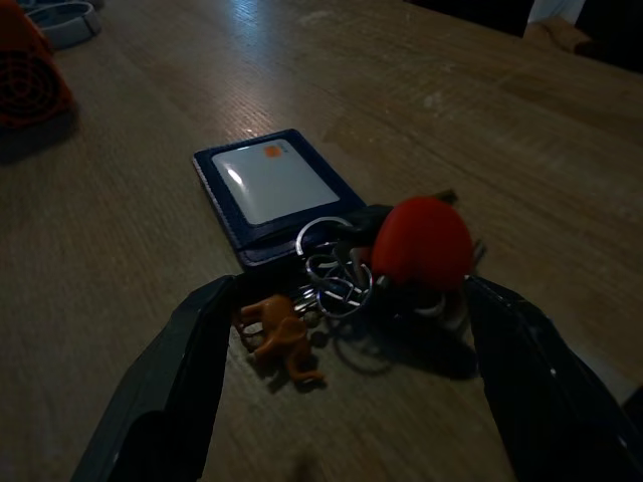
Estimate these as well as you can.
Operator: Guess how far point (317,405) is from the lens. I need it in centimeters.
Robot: 14.1cm
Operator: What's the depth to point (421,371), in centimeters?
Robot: 14.6cm
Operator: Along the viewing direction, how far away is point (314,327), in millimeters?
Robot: 160mm
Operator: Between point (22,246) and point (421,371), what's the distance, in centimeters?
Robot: 20.2cm
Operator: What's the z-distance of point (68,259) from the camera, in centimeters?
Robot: 19.4cm
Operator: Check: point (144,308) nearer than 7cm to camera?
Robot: no
